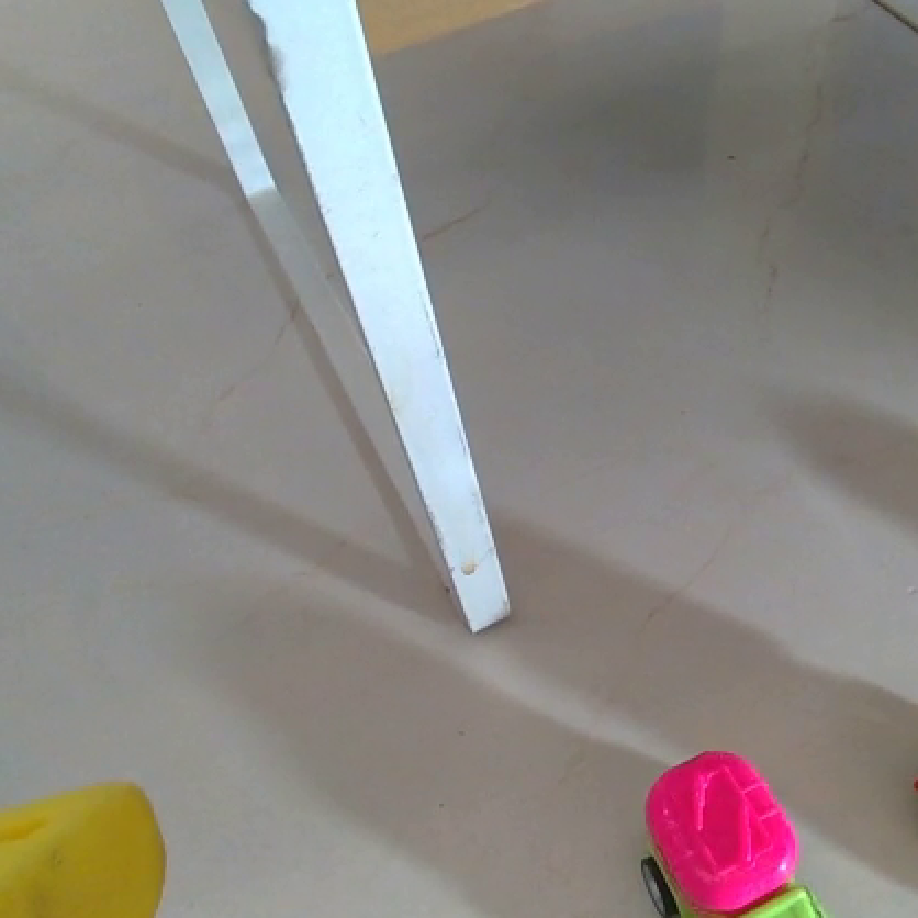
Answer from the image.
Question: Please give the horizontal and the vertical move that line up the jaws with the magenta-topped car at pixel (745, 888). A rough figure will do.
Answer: 0.03 m right; 0.06 m down

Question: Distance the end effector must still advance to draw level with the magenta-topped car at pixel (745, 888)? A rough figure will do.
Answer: 0.05 m

